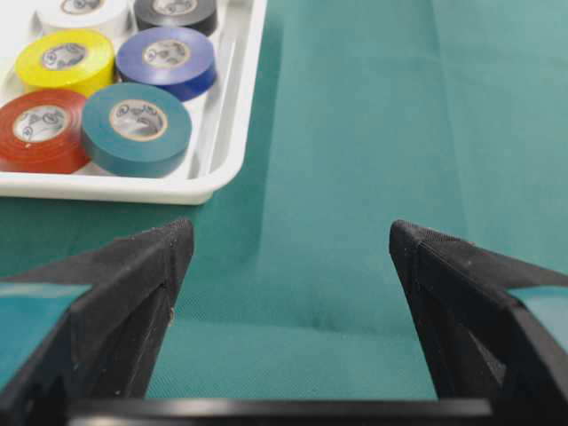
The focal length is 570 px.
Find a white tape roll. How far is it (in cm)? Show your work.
Location: (107, 17)
Edges: (39, 19), (129, 19)
Size in pixels = 129 - 39 = 90 px
Physical size ~ 7.3 cm
Distance from the camera = focal length * physical size / size in pixels = 570 * 7.3 / 90 = 46.2 cm
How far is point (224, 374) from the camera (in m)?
0.288
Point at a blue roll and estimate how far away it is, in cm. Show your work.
Location: (169, 58)
Edges: (124, 44), (215, 75)
Size in pixels = sqrt((215 - 124)**2 + (75 - 44)**2) = 96 px
Physical size ~ 7.5 cm
Distance from the camera = focal length * physical size / size in pixels = 570 * 7.5 / 96 = 44.5 cm
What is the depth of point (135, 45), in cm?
43.8
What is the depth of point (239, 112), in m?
0.363
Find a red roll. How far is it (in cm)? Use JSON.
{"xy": [40, 124], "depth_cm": 40.0}
